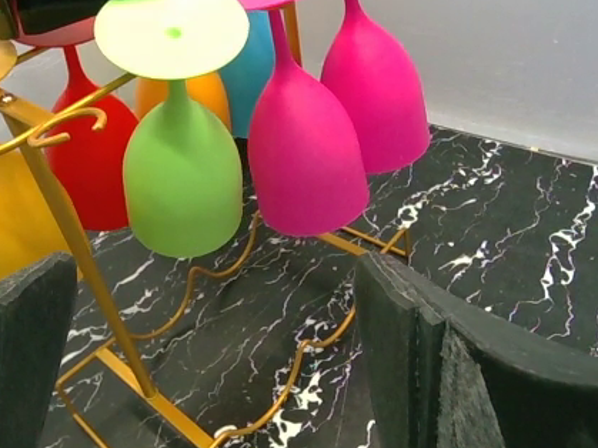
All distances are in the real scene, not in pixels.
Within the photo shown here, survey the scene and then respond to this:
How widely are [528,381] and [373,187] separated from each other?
63.7 centimetres

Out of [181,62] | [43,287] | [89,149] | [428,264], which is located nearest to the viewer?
[43,287]

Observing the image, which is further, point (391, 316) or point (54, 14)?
point (54, 14)

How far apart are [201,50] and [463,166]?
510mm

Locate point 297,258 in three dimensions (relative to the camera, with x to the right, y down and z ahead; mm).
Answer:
(-3, 38, 624)

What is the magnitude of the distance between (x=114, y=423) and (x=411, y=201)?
39.9 cm

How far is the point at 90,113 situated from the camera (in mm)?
240

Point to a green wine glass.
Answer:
(181,173)

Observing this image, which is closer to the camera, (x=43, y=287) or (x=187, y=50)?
(x=43, y=287)

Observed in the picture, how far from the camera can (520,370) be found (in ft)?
0.233

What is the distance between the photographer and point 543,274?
568 millimetres

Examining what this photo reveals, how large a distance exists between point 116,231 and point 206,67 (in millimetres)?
487

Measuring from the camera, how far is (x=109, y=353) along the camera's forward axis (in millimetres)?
492

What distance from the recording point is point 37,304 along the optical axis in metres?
0.115

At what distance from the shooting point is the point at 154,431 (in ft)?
1.600

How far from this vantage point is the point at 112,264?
65.2 cm

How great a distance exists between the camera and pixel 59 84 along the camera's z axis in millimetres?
873

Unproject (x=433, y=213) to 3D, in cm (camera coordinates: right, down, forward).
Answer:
(15.0, -1.3, 65.1)
